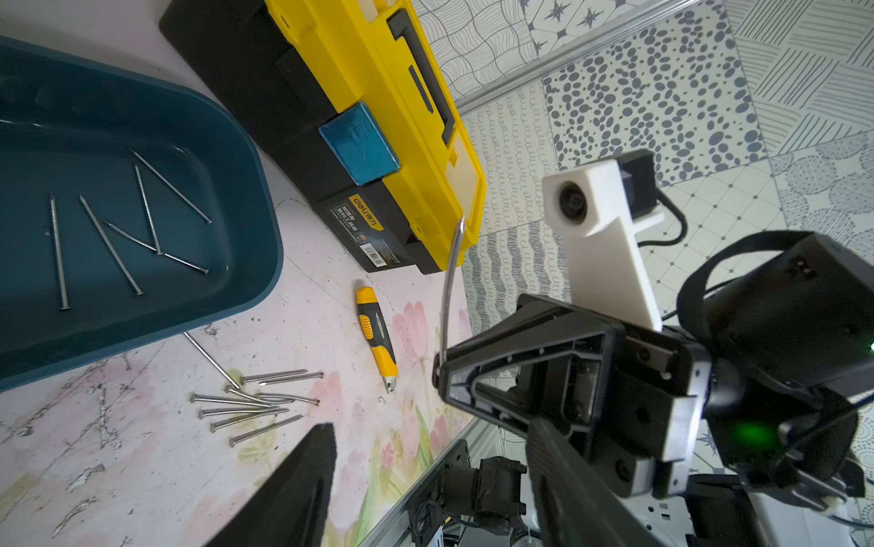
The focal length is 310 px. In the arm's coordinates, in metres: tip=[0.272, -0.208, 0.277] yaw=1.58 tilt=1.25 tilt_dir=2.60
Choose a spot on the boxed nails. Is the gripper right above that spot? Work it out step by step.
Boxed nails: pixel (109, 236)
Going straight down, the gripper lands at: (126, 437)
Offset right in the picture ≈ -0.057 m
Offset up in the picture ≈ 0.124 m
Picture right, in the arm's axes = (cos(yaw), sin(yaw)) = (cos(1.58), sin(1.58)) = (-0.009, 1.000)
Picture up, in the arm's axes = (-sin(yaw), cos(yaw)) = (-1.000, -0.009)
Move = offset right × picture right + offset up × picture up = -0.057 × (-0.009, 1.000) + 0.124 × (-1.000, -0.009) = (-0.123, -0.058) m
Target = tip + move = (0.272, -0.208) + (-0.123, -0.058) = (0.149, -0.266) m
Distance to move = √((-0.123)² + (-0.058)²) = 0.136 m
Lined up (within 0.02 m)? 0.136 ≥ 0.02, so no
